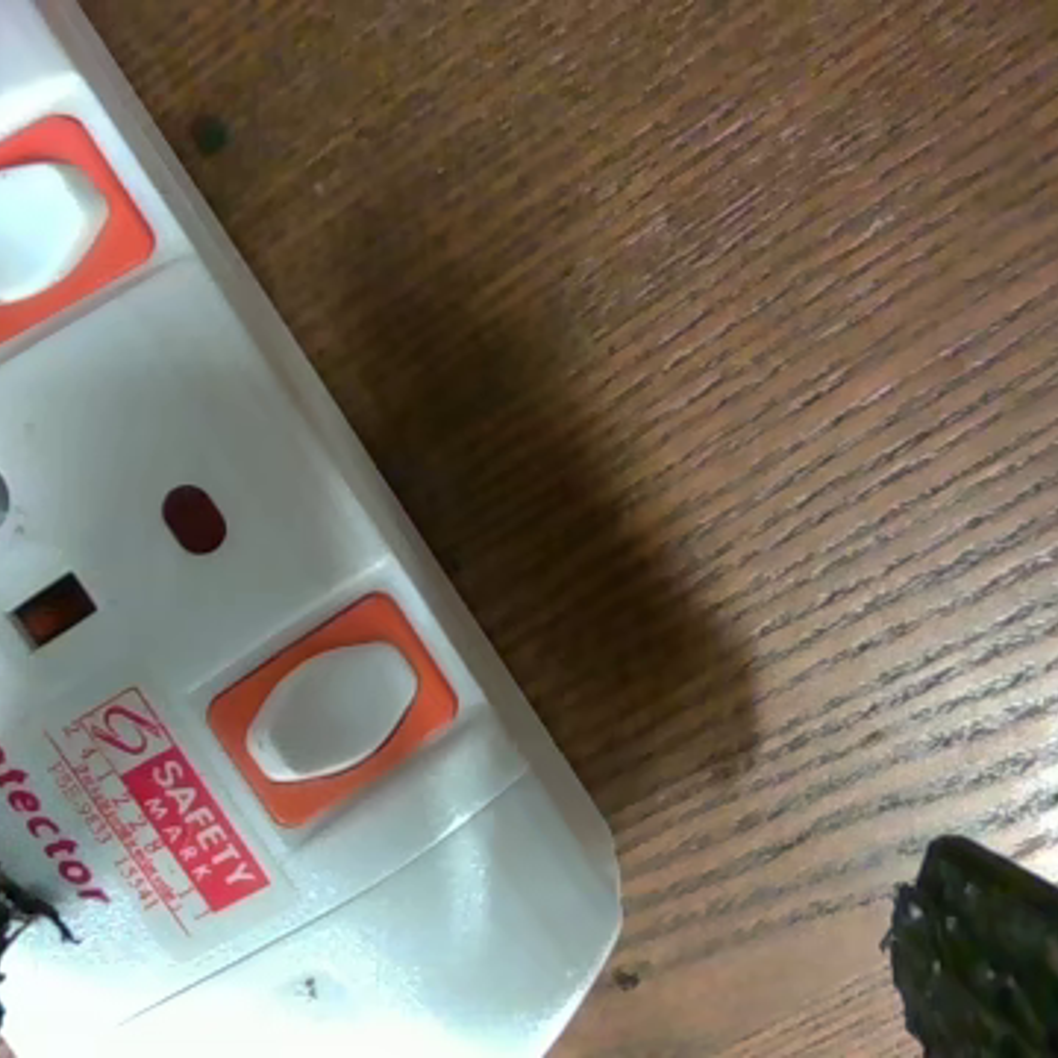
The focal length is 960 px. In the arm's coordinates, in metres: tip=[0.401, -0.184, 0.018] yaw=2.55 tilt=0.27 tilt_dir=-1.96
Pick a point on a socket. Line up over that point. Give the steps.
Socket: pixel (163, 354)
Going straight down, the gripper lands at: (462, 855)
Offset right in the picture ~ -0.030 m
Offset up in the picture ~ 0.051 m
Picture right, in the arm's axes = (cos(yaw), sin(yaw)) = (cos(2.55), sin(2.55)) = (-0.830, 0.558)
Picture up, in the arm's axes = (-sin(yaw), cos(yaw)) = (-0.558, -0.830)
Move = offset right * picture right + offset up * picture up = -0.030 * (-0.830, 0.558) + 0.051 * (-0.558, -0.830) = (-0.004, -0.059) m
New position = tip + move = (0.401, -0.184) + (-0.004, -0.059) = (0.397, -0.243) m
Distance to move = sqrt((-0.004)**2 + (-0.059)**2) = 0.059 m
Already lined up (within 0.02 m)? 0.059 >= 0.02, so no
